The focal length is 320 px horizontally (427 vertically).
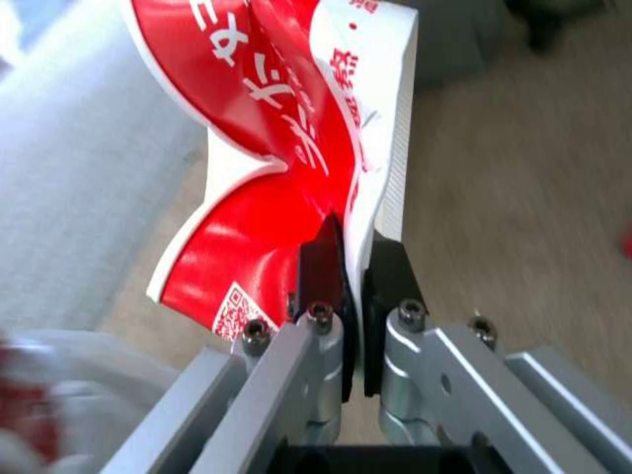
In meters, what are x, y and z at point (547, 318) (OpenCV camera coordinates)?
(0.324, 0.087, 0.440)

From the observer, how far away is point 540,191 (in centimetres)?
53.1

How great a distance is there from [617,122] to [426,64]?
35.2 centimetres

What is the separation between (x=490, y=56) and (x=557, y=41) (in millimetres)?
133

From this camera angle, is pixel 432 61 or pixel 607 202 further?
pixel 432 61

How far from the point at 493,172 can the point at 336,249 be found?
1.850ft

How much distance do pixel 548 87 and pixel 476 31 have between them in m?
0.165

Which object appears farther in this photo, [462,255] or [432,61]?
[432,61]

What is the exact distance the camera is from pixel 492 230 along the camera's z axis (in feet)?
1.727

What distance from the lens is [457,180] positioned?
1.944 feet

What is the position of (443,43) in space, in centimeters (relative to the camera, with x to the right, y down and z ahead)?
(27.7, -31.3, 68.7)

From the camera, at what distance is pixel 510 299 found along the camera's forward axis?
46.7 centimetres

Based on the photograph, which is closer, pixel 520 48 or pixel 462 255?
pixel 462 255

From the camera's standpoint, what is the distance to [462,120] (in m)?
0.658

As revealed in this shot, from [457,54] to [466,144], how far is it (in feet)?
0.579

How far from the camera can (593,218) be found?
483 mm

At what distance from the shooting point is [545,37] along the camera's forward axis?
2.194ft

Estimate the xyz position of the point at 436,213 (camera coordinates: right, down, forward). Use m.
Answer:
(0.219, -0.030, 0.574)

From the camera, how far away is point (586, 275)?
45.0 centimetres

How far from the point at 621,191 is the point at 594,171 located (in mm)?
43

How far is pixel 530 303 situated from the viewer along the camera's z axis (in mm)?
456
